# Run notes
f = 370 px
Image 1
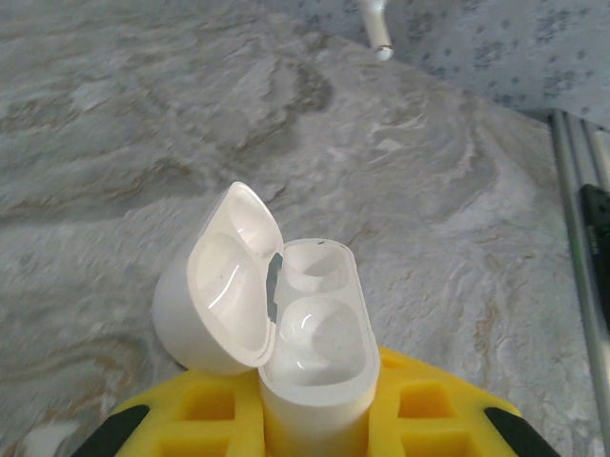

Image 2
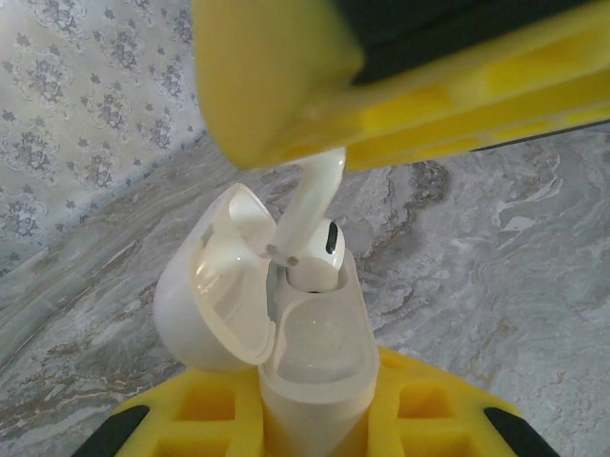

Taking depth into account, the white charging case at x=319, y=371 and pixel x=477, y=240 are 36.0 centimeters apart.
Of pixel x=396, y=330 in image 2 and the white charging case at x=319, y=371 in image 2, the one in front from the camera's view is the white charging case at x=319, y=371 in image 2.
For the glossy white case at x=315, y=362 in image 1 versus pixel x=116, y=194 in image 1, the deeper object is pixel x=116, y=194 in image 1.
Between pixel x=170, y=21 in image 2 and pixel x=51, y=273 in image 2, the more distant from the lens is pixel x=170, y=21 in image 2.
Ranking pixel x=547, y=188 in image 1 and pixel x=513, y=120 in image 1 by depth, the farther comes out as pixel x=513, y=120 in image 1.
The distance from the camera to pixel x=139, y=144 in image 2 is 57.3 centimeters.
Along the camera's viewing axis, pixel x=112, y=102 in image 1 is 34.0 centimeters out.
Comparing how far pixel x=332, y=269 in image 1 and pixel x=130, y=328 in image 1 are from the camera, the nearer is pixel x=332, y=269 in image 1.
